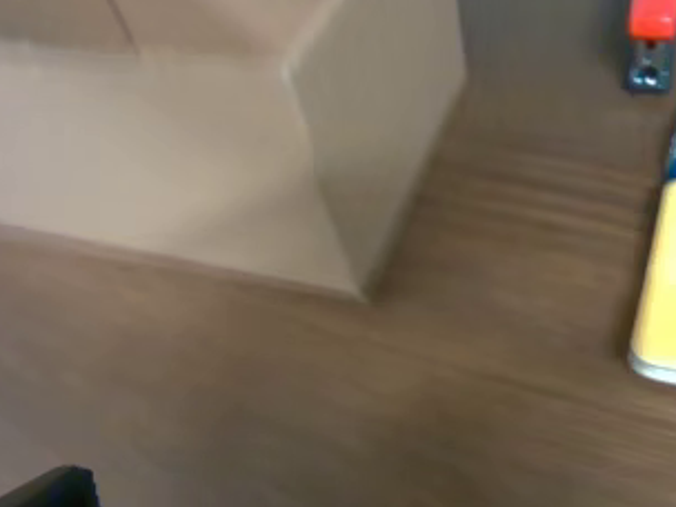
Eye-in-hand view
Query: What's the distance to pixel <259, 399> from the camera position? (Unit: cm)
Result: 25.3 cm
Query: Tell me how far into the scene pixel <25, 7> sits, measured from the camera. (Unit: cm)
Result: 34.0 cm
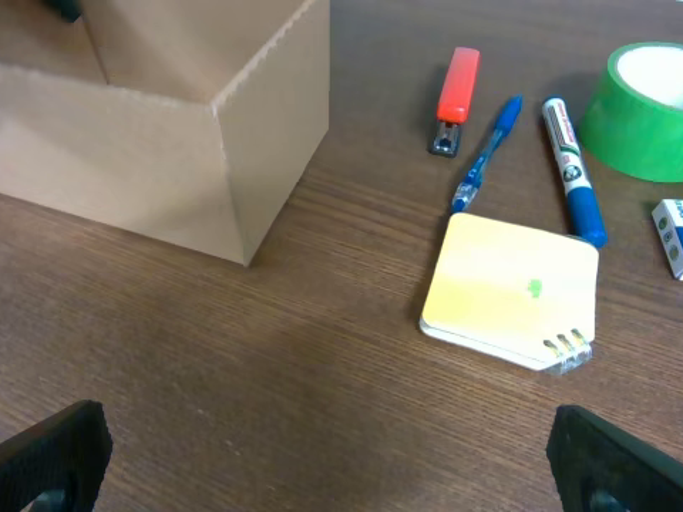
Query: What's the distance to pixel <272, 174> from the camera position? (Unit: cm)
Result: 25.2 cm
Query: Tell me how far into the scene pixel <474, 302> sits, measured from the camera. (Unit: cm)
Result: 23.1 cm
